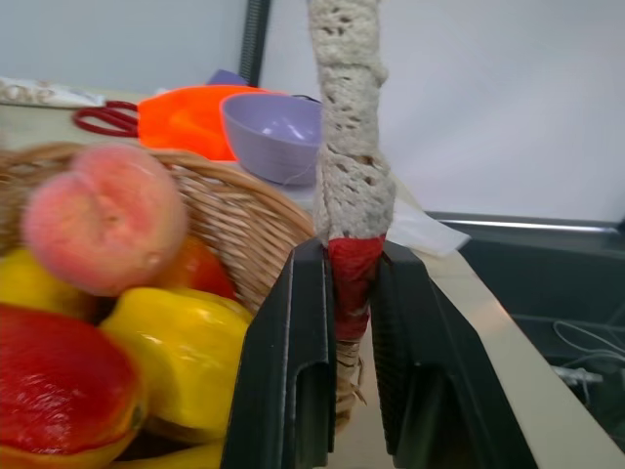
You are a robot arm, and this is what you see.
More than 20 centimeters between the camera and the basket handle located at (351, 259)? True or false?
False

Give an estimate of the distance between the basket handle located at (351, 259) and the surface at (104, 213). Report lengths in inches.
They're about 5.5 inches apart.

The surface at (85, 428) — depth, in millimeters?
Around 111 millimeters.

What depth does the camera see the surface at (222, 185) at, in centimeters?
Roughly 22.6 centimeters from the viewpoint.

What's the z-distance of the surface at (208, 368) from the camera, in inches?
That's 6.1 inches.

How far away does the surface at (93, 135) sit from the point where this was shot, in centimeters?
Its depth is about 46.8 centimeters.

